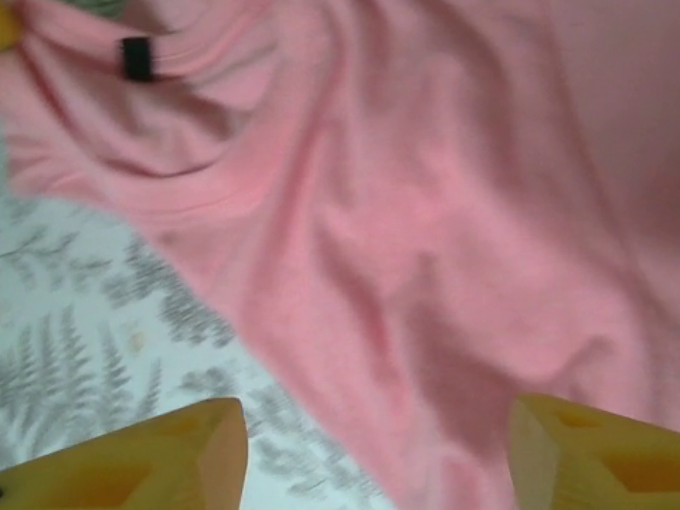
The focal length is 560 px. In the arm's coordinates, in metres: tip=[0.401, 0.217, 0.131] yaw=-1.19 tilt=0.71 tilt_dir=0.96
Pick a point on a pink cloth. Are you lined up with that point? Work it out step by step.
Pink cloth: pixel (472, 155)
Where the gripper would land if it went straight down: (506, 351)
Gap right in the picture ≈ -0.011 m
Gap up in the picture ≈ 0.070 m
Picture right, in the arm's axes = (cos(yaw), sin(yaw)) = (cos(-1.19), sin(-1.19)) = (0.372, -0.928)
Picture up, in the arm's axes = (-sin(yaw), cos(yaw)) = (0.928, 0.372)
Move = gap right · picture right + gap up · picture up = -0.011 · (0.372, -0.928) + 0.070 · (0.928, 0.372) = (0.061, 0.036) m
Goal = tip + move = (0.401, 0.217) + (0.061, 0.036) = (0.462, 0.253) m
Distance to move = √(0.061² + 0.036²) = 0.071 m
Lined up (within 0.02 m)? 0.071 ≥ 0.02, so no
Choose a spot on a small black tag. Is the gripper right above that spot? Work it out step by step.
Small black tag: pixel (135, 48)
Where the gripper would land if it went straight down: (506, 351)
Gap right in the picture ≈ -0.173 m
Gap up in the picture ≈ 0.141 m
Picture right, in the arm's axes = (cos(yaw), sin(yaw)) = (cos(-1.19), sin(-1.19)) = (0.372, -0.928)
Picture up, in the arm's axes = (-sin(yaw), cos(yaw)) = (0.928, 0.372)
Move = gap right · picture right + gap up · picture up = -0.173 · (0.372, -0.928) + 0.141 · (0.928, 0.372) = (0.066, 0.213) m
Goal = tip + move = (0.401, 0.217) + (0.066, 0.213) = (0.467, 0.430) m
Distance to move = √(0.066² + 0.213²) = 0.223 m
Lined up (within 0.02 m)? 0.223 ≥ 0.02, so no
